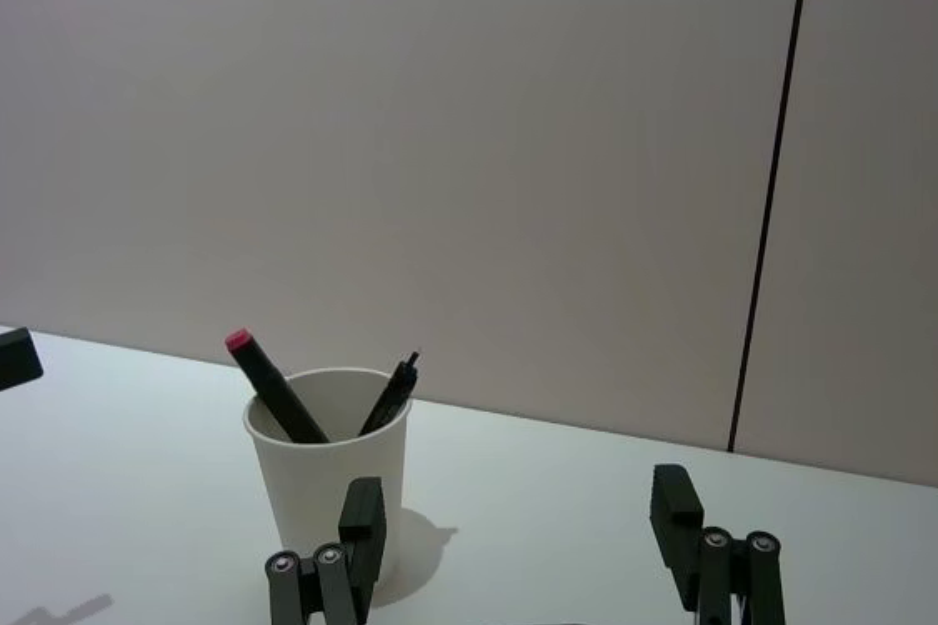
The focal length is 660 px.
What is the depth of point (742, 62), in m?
0.420
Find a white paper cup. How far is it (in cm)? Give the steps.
Position in the image: (309, 477)
Edge pixels: (261, 466), (400, 478)
Size in pixels = √((400 − 261)² + (478 − 466)²) = 140 px
True size ≈ 7.3 cm
Distance = focal length × true size ÷ size in pixels = 660 × 7.3 ÷ 140 = 34.4 cm
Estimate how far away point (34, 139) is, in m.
0.619
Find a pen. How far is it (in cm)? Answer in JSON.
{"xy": [267, 380], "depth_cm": 35.2}
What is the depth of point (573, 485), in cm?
47.8
